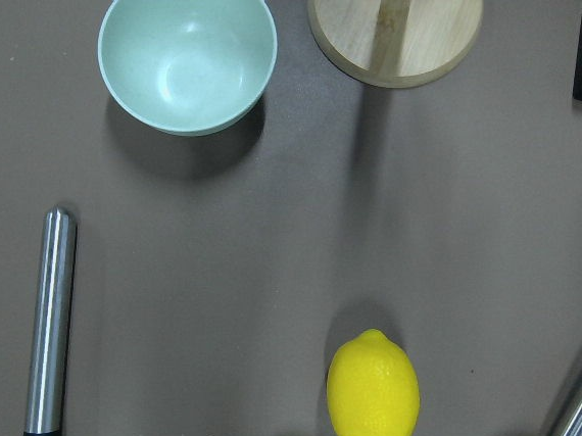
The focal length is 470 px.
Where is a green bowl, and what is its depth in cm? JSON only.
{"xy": [186, 65], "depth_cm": 40.2}
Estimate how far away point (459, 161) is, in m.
0.39
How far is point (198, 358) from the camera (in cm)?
37.6
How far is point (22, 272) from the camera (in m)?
0.39
